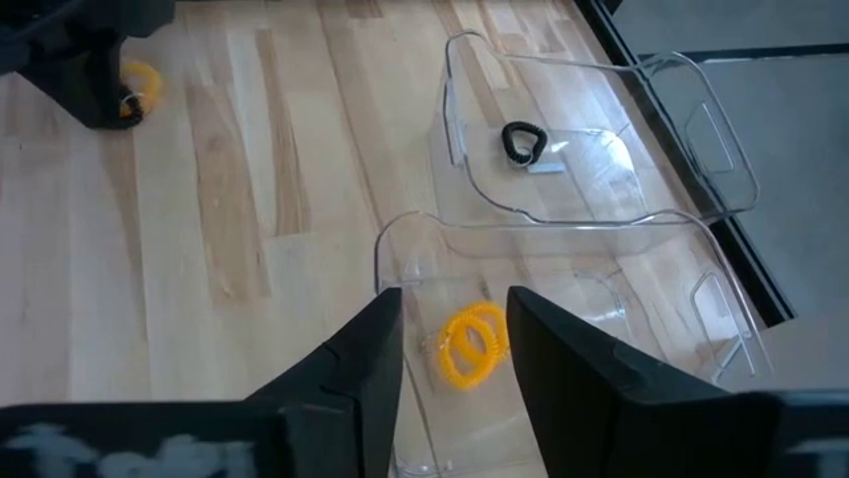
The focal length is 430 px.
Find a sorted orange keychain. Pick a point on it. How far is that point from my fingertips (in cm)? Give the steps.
Where the fingertips would meet: at (464, 309), depth ≈ 10.9 cm
Sorted orange keychain: at (471, 344), depth ≈ 34.2 cm
Ahead = object depth - fingertip depth = 34.2 - 10.9 = 23.3 cm
Right of the fingertips ≈ 2.8 cm
Down from the fingertips ≈ 6.7 cm
Distance = sqrt(ahead^2 + right^2 + down^2) = sqrt(23.3^2 + 2.8^2 + 6.7^2) = 24.4 cm
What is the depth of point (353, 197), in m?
0.387
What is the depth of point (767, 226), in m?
1.723
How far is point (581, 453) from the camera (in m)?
0.071
